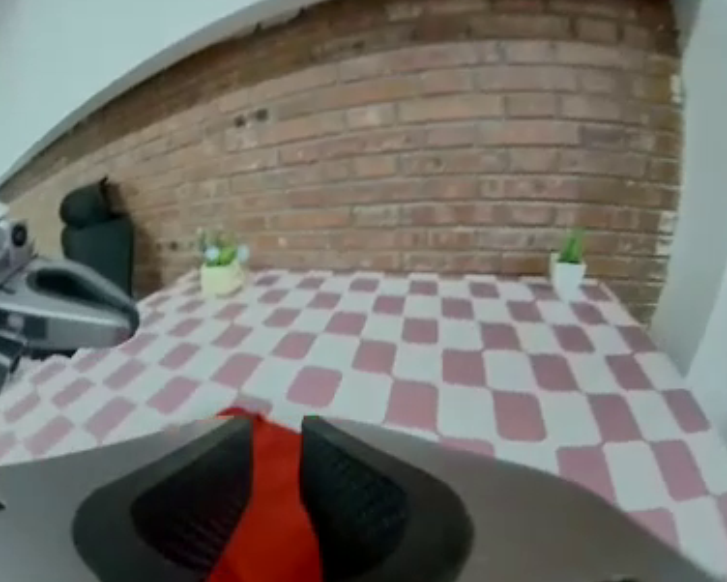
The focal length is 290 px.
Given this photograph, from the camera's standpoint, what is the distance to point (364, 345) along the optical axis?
1.661ft

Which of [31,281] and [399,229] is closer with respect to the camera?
[31,281]

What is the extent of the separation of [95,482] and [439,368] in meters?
0.45

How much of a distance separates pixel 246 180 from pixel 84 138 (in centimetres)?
87.5

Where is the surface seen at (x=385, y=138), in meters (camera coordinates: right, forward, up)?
(0.065, 0.649, 0.354)

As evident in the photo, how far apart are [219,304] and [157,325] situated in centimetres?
16.0

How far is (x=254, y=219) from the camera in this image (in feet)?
2.63

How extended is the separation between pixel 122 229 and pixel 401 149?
0.96 metres

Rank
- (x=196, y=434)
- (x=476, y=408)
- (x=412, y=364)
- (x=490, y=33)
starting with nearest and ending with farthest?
(x=196, y=434), (x=476, y=408), (x=412, y=364), (x=490, y=33)

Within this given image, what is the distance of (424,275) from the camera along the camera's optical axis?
2.498ft

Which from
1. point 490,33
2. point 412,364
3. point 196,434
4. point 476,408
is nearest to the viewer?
point 196,434

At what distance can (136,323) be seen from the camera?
0.560 ft

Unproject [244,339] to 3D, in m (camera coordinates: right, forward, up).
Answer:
(-0.224, 0.524, -0.096)

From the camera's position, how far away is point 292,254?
0.82 meters

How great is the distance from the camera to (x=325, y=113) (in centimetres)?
64.2

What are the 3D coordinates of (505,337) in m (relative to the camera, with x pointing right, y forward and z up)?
(0.248, 0.510, -0.080)

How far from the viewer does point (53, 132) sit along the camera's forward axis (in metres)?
0.66

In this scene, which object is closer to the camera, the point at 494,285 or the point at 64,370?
the point at 64,370

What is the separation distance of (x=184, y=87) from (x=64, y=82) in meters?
0.53

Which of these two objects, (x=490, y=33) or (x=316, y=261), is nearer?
(x=490, y=33)

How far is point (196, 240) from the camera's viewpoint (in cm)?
87.3

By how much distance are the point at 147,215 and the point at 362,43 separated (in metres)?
0.92

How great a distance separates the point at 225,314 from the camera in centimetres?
61.5
